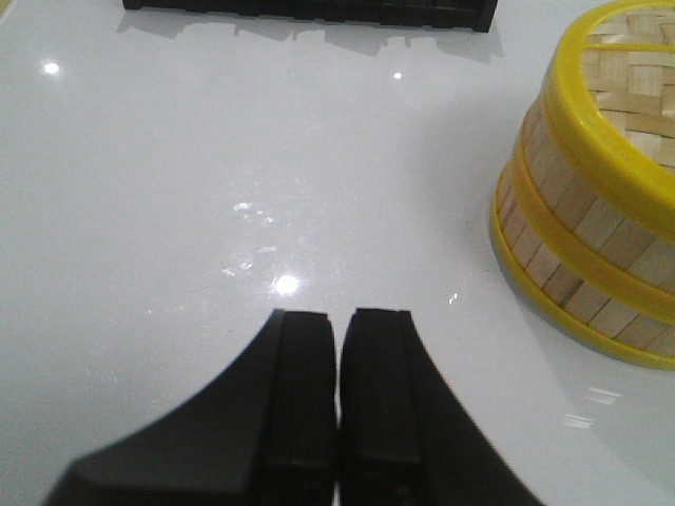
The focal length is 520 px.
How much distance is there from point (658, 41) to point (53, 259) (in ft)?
1.381

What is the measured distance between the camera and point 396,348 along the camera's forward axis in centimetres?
9.7

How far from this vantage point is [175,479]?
61mm

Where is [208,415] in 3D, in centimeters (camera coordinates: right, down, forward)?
(-1.8, 2.6, 7.4)

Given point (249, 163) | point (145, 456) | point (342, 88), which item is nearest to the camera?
point (145, 456)

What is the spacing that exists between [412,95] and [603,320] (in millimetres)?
276

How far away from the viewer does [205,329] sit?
0.347 metres

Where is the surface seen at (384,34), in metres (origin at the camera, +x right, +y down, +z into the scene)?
(0.050, -0.214, 0.568)

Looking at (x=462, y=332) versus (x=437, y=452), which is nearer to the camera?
(x=437, y=452)

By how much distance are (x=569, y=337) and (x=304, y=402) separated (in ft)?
1.067

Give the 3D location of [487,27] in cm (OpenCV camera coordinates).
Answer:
(16.5, -22.2, 57.4)

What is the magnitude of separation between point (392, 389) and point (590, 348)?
12.59 inches

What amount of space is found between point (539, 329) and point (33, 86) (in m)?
0.486

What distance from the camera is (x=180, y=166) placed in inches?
17.04

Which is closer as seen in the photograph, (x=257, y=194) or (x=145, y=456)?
(x=145, y=456)

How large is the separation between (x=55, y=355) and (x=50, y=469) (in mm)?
69

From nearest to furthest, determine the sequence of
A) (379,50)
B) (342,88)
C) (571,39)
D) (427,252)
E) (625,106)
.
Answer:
(625,106), (571,39), (427,252), (342,88), (379,50)

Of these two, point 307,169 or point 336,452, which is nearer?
point 336,452

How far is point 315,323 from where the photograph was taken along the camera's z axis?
0.353 ft

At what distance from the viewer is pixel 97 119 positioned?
462 millimetres

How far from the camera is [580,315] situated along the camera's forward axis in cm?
34.6

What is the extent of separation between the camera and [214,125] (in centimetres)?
46.5

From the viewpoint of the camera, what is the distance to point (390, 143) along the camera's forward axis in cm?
46.6
